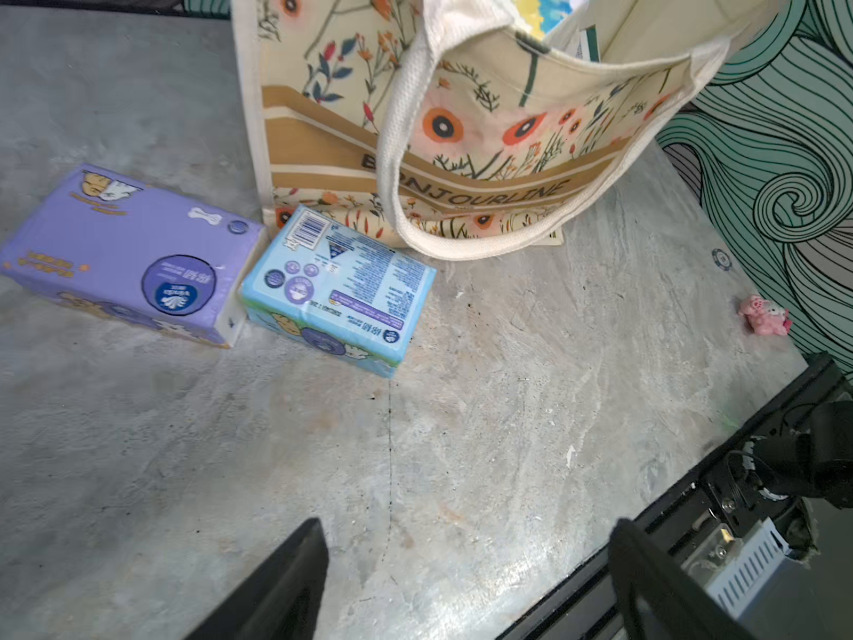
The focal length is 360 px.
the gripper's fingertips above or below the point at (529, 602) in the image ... Above.
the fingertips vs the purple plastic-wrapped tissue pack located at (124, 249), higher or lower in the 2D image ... Lower.
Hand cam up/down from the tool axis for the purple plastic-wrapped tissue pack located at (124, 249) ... Up.
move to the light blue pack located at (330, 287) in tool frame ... Left: 11.6 cm / down: 2.2 cm / forward: 22.3 cm.
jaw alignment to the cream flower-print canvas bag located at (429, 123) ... Left: 2.5 cm / up: 9.3 cm.
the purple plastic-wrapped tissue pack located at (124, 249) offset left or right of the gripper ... Left: 25.5 cm.
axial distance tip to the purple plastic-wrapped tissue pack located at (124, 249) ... 20.0 cm.
